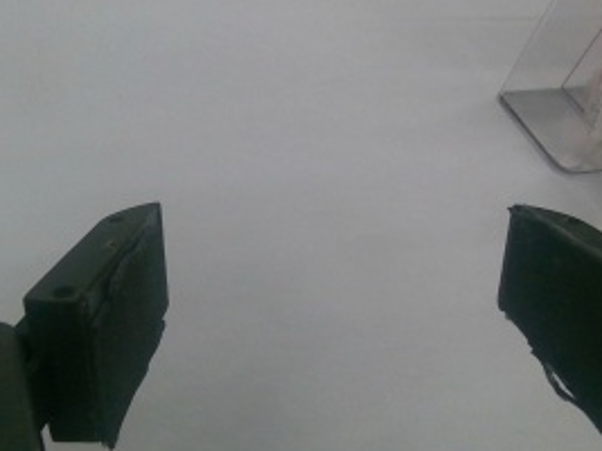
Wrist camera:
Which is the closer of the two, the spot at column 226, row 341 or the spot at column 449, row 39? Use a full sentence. Looking at the spot at column 226, row 341 and the spot at column 449, row 39, what sits nearer the lens is the spot at column 226, row 341.
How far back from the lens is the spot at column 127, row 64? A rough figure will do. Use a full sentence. Measured from the camera, the spot at column 127, row 64 is 22 cm away.
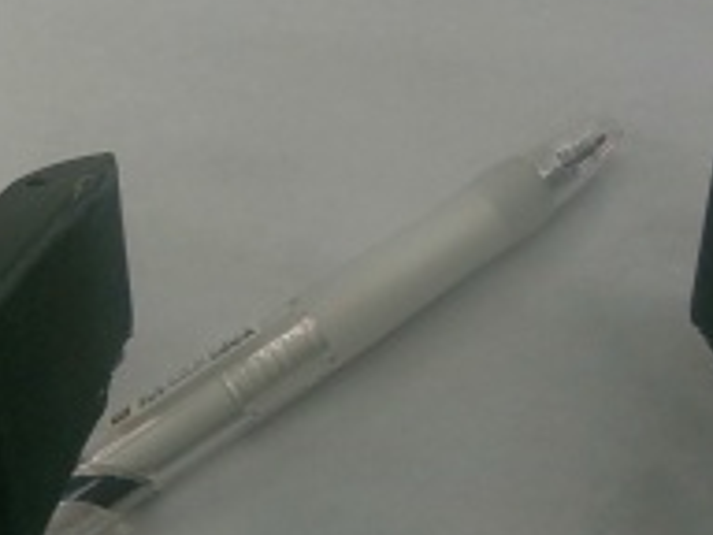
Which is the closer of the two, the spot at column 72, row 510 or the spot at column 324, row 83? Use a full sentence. Looking at the spot at column 72, row 510 and the spot at column 324, row 83, what sits nearer the lens is the spot at column 72, row 510.
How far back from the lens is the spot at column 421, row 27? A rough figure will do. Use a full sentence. Measured from the camera, the spot at column 421, row 27 is 14 cm away.
